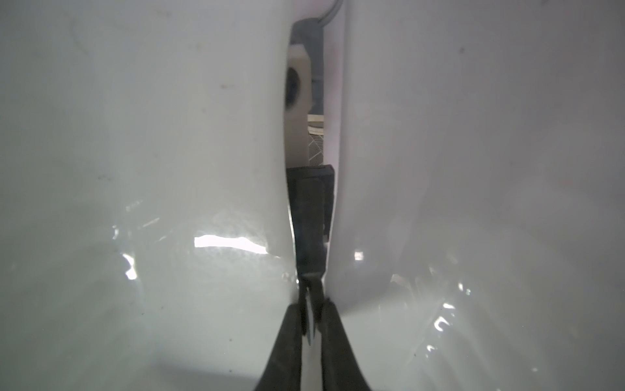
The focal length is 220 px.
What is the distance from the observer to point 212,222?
0.076m

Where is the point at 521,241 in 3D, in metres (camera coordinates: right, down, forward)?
(0.070, 0.016, 0.072)

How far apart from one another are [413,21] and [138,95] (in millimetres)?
72

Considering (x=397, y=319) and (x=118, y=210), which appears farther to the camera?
(x=397, y=319)

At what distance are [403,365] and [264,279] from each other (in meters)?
0.083

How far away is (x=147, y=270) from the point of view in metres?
0.085

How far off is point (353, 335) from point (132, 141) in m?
0.112

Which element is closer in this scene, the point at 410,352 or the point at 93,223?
the point at 93,223

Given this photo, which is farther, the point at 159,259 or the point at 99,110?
the point at 159,259

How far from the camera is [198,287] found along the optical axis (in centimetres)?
9.0

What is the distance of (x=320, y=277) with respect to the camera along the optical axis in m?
0.088

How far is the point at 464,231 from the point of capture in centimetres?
7.3

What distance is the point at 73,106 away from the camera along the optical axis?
0.203ft

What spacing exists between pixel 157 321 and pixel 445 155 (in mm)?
130

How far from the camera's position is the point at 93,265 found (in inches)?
3.22

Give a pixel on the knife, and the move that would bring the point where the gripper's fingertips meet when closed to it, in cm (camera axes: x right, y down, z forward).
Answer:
[310,287], offset (0.2, -1.3, -0.4)

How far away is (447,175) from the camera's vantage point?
0.212 feet

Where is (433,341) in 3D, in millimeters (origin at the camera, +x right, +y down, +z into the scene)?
(57, 65, 100)
